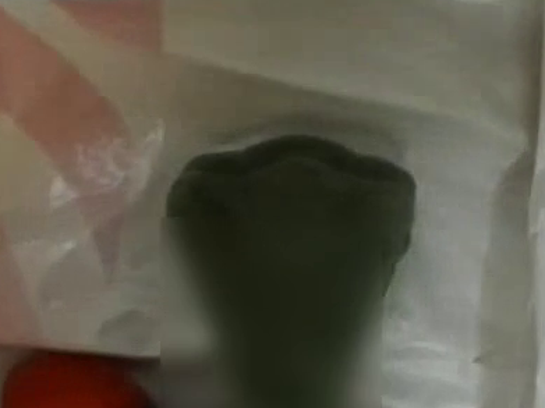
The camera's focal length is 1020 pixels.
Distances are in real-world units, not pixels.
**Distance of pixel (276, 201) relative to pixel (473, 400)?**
~8.8 centimetres

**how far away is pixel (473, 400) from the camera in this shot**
~29.8 centimetres

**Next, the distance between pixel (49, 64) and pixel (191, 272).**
~6.7 centimetres

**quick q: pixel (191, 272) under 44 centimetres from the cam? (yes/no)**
Yes

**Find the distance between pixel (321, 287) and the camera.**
~26.8 centimetres

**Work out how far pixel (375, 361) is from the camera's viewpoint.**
~29.7 centimetres

